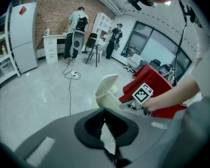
distance from camera to the spot at pixel [77, 42]: 0.92 metres.
the spot at pixel [115, 34] to the spot at pixel [64, 90] depth separation: 0.88 metres.
camera-to-spot at pixel [108, 49] distance: 2.14 metres.
